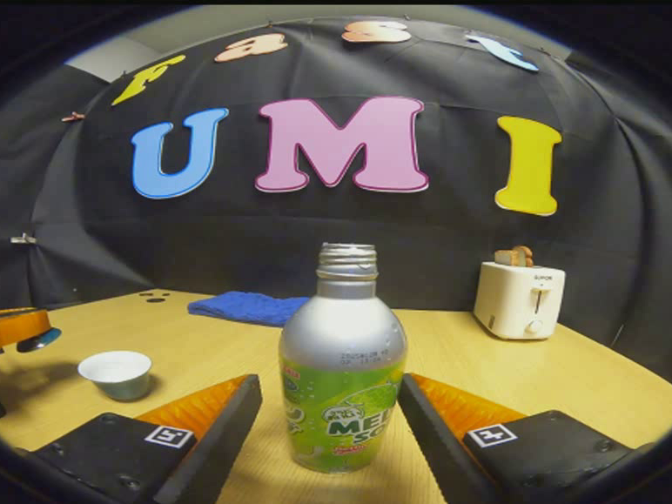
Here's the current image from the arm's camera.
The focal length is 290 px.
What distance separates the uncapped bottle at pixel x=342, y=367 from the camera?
115 millimeters
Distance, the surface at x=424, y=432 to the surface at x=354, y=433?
46 millimeters
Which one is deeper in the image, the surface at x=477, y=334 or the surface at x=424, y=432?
the surface at x=477, y=334
